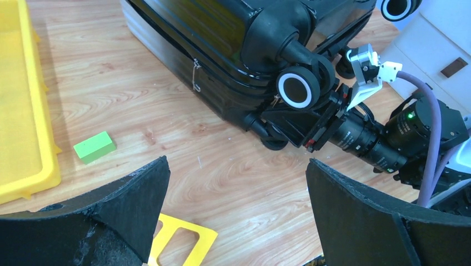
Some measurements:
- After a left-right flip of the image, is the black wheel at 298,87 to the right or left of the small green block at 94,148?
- left
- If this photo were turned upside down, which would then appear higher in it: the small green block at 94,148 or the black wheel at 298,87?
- the small green block
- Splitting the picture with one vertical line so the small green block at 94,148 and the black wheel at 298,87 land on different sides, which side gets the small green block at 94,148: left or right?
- left
